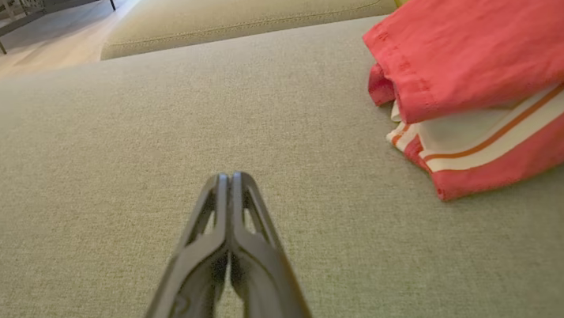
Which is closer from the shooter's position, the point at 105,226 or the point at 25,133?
the point at 105,226

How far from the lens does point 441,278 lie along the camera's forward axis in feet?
0.647

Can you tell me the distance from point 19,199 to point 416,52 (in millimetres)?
303

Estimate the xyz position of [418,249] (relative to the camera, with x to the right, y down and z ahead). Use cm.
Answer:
(6.8, 4.6, 20.9)

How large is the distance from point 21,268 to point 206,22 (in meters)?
0.550

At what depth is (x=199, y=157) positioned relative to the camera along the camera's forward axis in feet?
0.912

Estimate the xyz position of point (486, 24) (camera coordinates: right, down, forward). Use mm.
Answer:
(125, -83, 255)

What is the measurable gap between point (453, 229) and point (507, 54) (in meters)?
0.103

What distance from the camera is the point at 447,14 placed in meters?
0.280

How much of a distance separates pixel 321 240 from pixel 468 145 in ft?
0.331

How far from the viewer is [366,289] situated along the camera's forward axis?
19.7cm

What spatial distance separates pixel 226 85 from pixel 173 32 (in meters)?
0.383

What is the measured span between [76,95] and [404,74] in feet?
1.078

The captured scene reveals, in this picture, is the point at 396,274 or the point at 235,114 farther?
the point at 235,114

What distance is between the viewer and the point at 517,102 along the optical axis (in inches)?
9.18

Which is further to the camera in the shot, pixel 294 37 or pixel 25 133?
pixel 294 37

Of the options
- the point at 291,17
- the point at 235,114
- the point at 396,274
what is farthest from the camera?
the point at 291,17

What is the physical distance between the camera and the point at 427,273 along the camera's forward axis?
19.9 centimetres

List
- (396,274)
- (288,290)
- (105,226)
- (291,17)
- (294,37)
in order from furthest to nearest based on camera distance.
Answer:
(291,17) > (294,37) > (105,226) > (396,274) > (288,290)

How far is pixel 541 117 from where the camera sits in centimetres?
22.7

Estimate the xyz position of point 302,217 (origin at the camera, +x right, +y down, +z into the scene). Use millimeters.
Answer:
(11, 34, 229)

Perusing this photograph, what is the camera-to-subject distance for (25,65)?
1718mm

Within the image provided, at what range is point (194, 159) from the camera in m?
0.277
